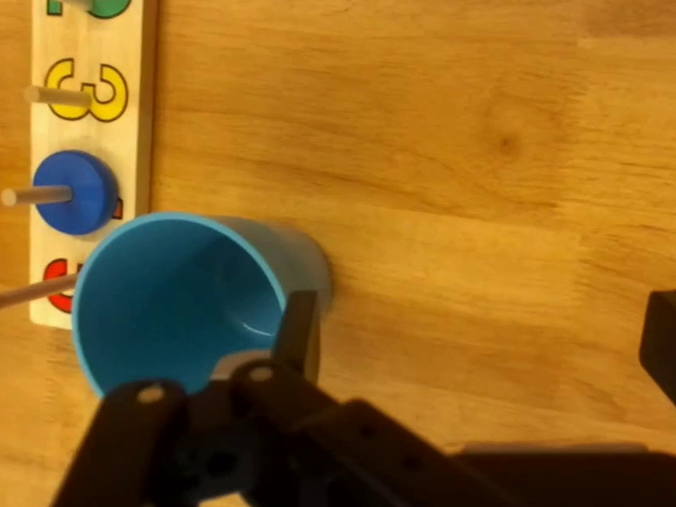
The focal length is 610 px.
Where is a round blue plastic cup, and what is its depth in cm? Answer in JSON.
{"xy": [177, 298], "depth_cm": 24.9}
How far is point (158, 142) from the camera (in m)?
0.278
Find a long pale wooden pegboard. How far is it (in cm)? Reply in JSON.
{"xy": [94, 136], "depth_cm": 27.0}
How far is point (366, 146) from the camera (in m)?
0.258
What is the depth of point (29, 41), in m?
0.284
